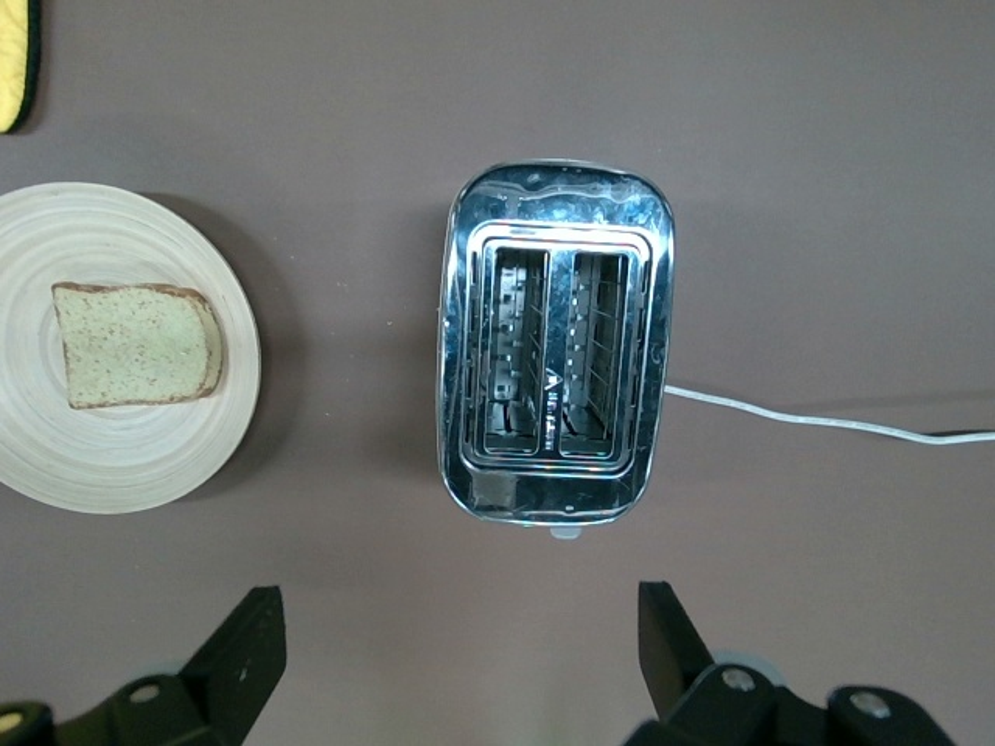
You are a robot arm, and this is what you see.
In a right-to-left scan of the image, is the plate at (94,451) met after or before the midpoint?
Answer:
After
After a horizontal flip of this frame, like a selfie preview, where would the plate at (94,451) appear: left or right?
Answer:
Right
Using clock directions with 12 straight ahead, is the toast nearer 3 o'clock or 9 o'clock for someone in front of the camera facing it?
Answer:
3 o'clock
